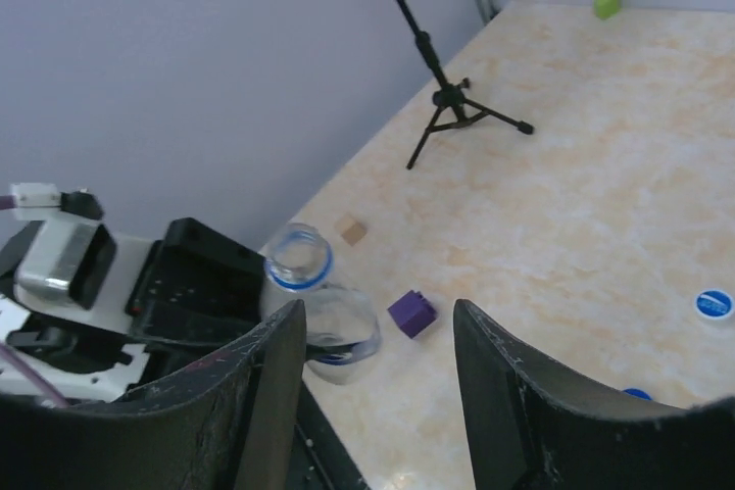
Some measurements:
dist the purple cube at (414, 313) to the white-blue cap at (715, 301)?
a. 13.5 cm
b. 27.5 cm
b

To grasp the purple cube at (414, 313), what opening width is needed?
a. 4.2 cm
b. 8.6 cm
a

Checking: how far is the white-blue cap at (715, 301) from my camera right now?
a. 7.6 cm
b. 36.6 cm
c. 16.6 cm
b

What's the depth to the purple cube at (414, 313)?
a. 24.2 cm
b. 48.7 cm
b

